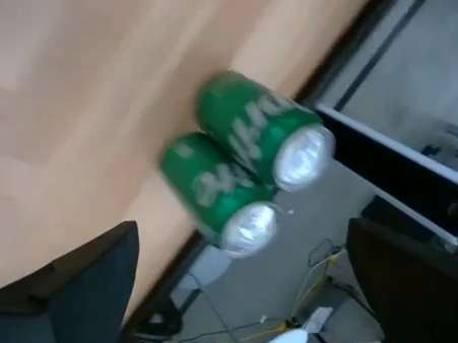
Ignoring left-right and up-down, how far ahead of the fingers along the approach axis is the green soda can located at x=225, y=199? About 5.2 inches.
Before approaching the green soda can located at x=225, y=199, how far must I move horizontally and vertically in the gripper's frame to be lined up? 0.1 inches right, then 1.8 inches down.
